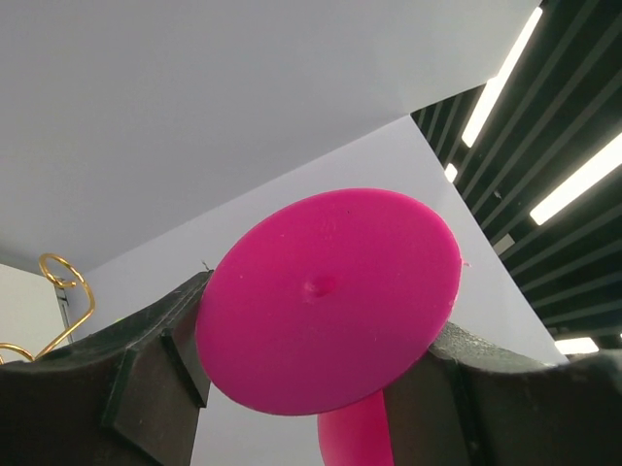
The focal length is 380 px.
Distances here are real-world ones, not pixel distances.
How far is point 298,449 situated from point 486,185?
2.789m

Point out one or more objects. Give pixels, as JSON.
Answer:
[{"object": "rack", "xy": [63, 282]}]

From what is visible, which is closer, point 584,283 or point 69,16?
point 69,16

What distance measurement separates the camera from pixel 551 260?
2.746 metres

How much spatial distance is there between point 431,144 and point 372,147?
2.735 m

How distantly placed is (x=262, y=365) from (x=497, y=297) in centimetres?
90.2

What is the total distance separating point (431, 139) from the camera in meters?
3.419

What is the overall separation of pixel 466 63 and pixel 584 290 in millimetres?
2391

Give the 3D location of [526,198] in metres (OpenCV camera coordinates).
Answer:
(1.485, -0.269, 2.657)

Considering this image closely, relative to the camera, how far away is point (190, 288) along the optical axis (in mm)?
128

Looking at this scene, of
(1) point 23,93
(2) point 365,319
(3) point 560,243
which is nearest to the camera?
(2) point 365,319

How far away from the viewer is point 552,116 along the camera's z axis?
2.138 m

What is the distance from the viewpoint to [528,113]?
7.538ft

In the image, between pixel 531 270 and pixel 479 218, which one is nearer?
pixel 531 270

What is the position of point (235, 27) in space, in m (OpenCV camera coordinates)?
(-0.113, -0.298, 0.537)

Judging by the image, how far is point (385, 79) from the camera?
2.596 feet

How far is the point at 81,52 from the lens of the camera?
0.474 metres

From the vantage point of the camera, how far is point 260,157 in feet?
2.746
